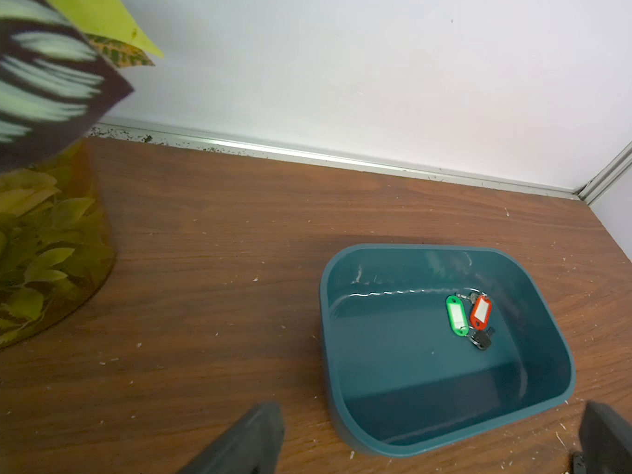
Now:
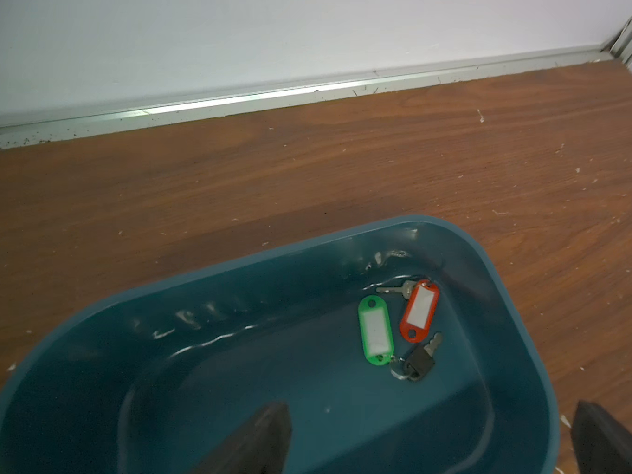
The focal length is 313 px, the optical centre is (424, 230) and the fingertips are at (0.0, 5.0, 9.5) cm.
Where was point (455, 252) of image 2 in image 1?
[510, 276]
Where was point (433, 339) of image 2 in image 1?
[489, 330]
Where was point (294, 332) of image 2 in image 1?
[411, 304]
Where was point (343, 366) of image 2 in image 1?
[439, 331]
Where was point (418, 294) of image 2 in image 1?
[480, 302]
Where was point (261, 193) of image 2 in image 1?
[385, 221]
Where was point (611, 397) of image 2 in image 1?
[589, 394]
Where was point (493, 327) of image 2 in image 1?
[531, 322]
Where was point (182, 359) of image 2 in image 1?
[351, 299]
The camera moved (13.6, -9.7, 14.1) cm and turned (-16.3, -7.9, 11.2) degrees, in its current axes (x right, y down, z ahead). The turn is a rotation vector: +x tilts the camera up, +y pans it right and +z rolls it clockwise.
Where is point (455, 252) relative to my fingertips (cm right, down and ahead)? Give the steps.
Same point in image 1: (510, 276)
Lens distortion: small
Without the rotation = (510, 276) rotated by (16.3, 7.9, -11.2) degrees = (558, 164)
Parallax in x = 558 - 455 = 103 px
Pixels from centre = 558 - 424 = 134 px
Depth = (focal length * move right - pixels from centre * move ahead) / parallax = (313 * 13.6 - 134 * 14.1) / 103 = (4256.8 - 1889.4) / 103 = 2367.4 / 103 = 23.0 cm
Right of the camera = (x - centre x) * depth / focal length = (455 - 424) * 23.0 / 313 = 2.3 cm
Down from the camera = (y - centre y) * depth / focal length = (252 - 230) * 23.0 / 313 = 1.6 cm
From the fingertips = (right, down, depth) - fingertips = (2.3, 1.6, 23.0) - (0.0, 5.0, 9.5) = (2.3, -3.4, 13.5) cm
Between the fingers? no
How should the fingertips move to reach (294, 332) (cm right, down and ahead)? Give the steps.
Same point in image 1: (411, 304)
Lens distortion: small
Without the rotation = (411, 304) rotated by (16.3, 7.9, -11.2) degrees = (460, 211)
Parallax in x = 460 - 294 = 166 px
Pixels from centre = 460 - 424 = 36 px
Depth = (focal length * move right - pixels from centre * move ahead) / parallax = (313 * 13.6 - 36 * 14.1) / 166 = (4256.8 - 507.6) / 166 = 3749.2 / 166 = 22.6 cm
Right of the camera ≈ -9.4 cm
Down from the camera ≈ 6.9 cm
From the fingertips = (right, down, depth) - fingertips = (-9.4, 6.9, 22.6) - (0.0, 5.0, 9.5) = (-9.4, 1.9, 13.1) cm
Between the fingers? no
